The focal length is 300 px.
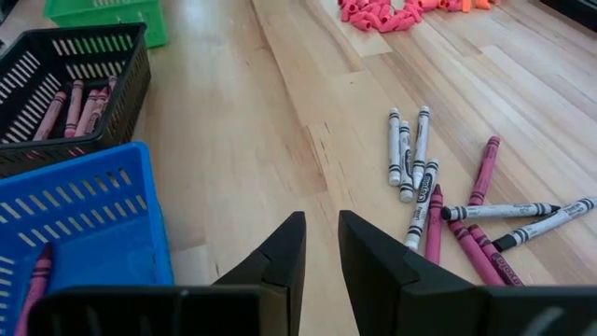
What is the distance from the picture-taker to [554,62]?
1.076ft

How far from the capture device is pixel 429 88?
0.30m

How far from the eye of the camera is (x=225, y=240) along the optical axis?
20.3cm

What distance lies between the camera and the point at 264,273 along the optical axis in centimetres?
6.3

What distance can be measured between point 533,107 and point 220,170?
29.2 centimetres

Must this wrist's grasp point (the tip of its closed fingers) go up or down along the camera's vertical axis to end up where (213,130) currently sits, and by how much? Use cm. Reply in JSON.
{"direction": "up", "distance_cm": 5.4}

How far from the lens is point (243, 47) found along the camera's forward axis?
1.164ft

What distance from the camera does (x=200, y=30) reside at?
38.2 centimetres

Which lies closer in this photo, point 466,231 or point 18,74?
point 466,231

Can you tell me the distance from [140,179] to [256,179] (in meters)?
0.08

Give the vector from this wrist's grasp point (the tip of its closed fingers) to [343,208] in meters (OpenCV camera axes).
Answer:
(0.023, 0.009, 0.108)

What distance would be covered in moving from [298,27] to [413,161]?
243 millimetres

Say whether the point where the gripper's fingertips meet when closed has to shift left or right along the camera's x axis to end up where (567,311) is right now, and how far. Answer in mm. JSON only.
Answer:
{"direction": "right", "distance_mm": 22}

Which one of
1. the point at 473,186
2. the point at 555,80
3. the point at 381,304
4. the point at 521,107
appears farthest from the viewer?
the point at 555,80

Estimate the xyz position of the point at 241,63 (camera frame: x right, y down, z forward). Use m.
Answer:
(-0.061, -0.118, 0.335)

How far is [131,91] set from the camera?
255 mm

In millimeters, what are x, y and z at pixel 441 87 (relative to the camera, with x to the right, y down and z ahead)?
(146, -83, 303)

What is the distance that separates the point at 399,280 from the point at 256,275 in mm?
29

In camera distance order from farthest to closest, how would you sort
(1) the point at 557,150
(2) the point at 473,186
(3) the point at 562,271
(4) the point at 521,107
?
(4) the point at 521,107
(1) the point at 557,150
(2) the point at 473,186
(3) the point at 562,271

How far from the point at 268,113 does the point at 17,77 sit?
21.5 cm

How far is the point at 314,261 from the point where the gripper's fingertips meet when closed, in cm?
9.2

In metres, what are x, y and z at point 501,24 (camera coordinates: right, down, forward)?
(0.260, -0.184, 0.380)

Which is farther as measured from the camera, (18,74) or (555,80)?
(555,80)

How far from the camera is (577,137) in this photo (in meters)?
0.26

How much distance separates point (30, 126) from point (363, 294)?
314 millimetres

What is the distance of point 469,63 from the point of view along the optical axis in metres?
0.33

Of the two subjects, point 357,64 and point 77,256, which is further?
point 357,64
